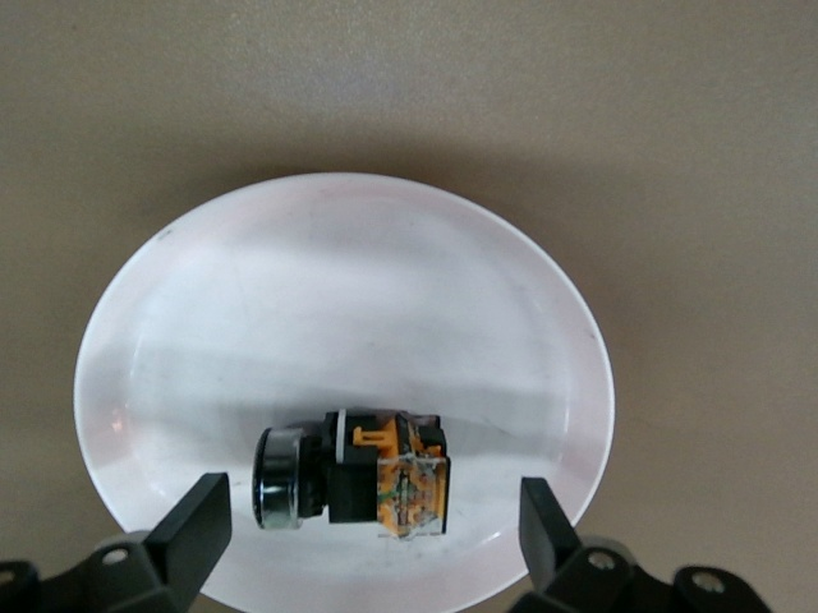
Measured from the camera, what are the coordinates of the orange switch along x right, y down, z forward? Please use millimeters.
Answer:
[-17, 54, 164]
